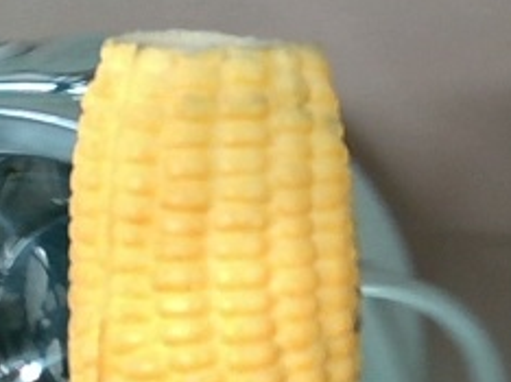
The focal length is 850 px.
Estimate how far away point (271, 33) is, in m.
0.36
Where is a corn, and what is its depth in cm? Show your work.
Pixel: (215, 311)
Edges: (68, 355), (359, 355)
Apparent size = 359 − 68 = 291 px
Real size ≈ 4.2 cm
Depth = focal length × real size / apparent size = 850 × 4.2 / 291 = 12.3 cm
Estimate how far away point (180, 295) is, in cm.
11.5
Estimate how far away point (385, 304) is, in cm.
28.0
